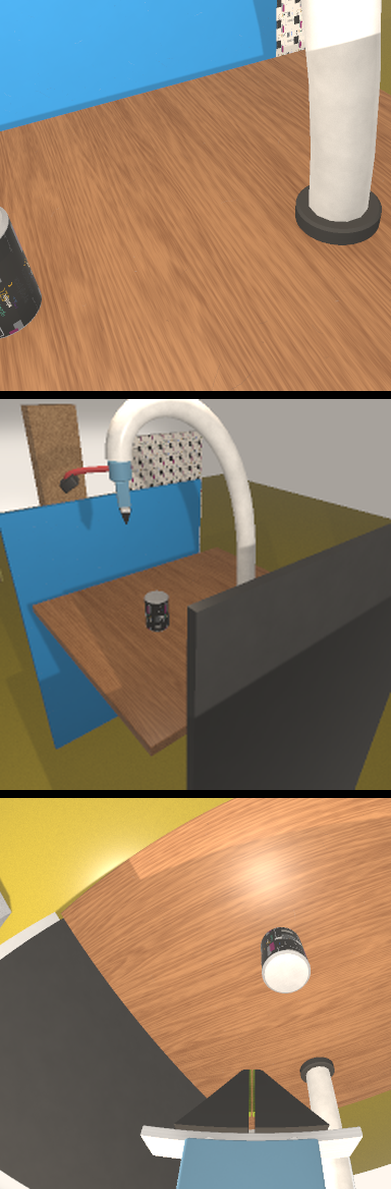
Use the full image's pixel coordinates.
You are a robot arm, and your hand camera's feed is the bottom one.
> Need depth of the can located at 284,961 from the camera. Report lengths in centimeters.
Somewhere near 36.9 centimeters.
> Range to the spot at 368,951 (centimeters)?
It's about 43.4 centimeters away.
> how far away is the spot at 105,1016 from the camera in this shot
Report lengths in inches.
I'd say 29.1 inches.
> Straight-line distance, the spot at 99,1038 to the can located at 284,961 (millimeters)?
I'd say 526 millimeters.
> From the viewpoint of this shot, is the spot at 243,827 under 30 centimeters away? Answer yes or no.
no
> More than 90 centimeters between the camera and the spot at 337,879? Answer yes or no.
no
